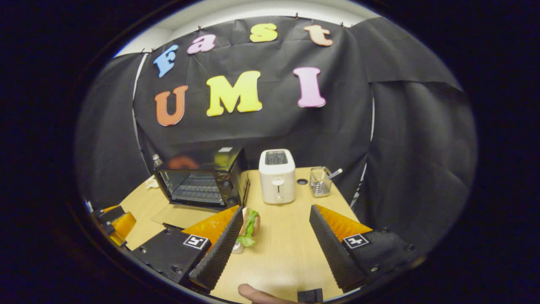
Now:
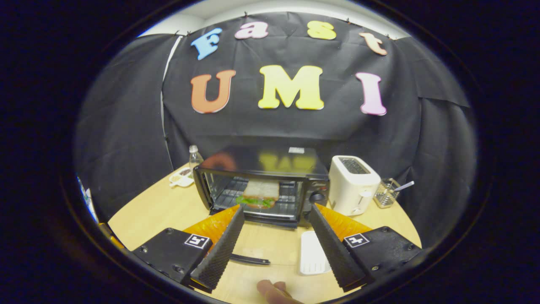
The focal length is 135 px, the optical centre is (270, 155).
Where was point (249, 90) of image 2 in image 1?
[200, 102]
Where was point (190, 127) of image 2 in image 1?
[158, 139]
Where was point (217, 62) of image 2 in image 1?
[173, 79]
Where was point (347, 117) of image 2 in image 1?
[285, 113]
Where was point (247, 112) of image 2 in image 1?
[199, 121]
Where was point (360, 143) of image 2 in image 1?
[300, 134]
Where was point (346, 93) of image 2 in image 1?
[283, 90]
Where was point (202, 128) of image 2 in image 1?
[168, 138]
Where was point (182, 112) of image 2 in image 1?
[151, 127]
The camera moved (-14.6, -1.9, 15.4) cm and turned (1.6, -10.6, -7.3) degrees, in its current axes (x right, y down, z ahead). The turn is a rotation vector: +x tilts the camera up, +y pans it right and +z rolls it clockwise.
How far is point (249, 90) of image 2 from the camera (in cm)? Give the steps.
Match in image 1: (200, 102)
Lens distortion: too large to triangulate
Depth: about 61.8 cm
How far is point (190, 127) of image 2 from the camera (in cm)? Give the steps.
Match in image 1: (158, 139)
Lens distortion: too large to triangulate
Depth: about 63.8 cm
